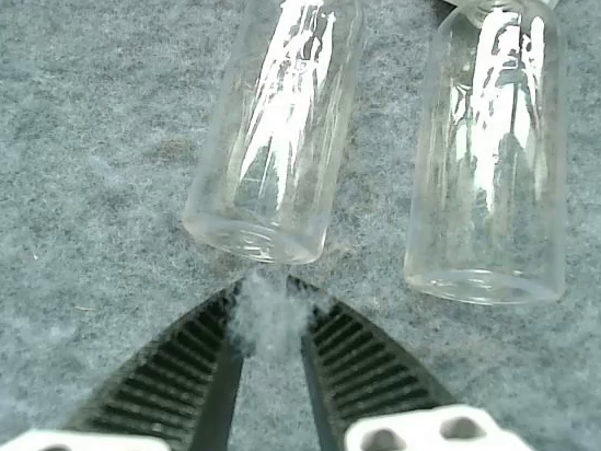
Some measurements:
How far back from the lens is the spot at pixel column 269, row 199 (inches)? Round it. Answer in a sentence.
In this image, the depth of the spot at pixel column 269, row 199 is roughly 5 in.
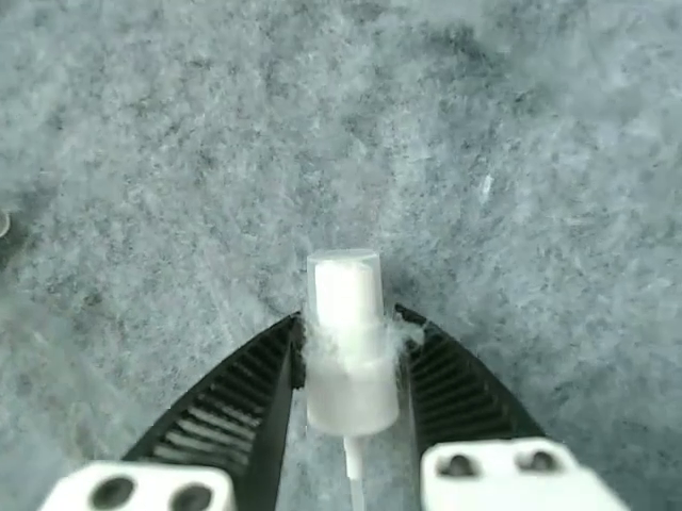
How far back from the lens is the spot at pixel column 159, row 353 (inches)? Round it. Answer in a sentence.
In this image, the depth of the spot at pixel column 159, row 353 is roughly 6 in.
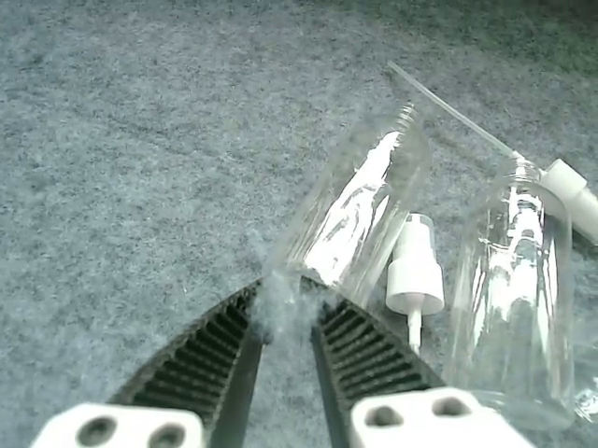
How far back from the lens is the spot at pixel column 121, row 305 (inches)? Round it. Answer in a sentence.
In this image, the depth of the spot at pixel column 121, row 305 is roughly 7 in.
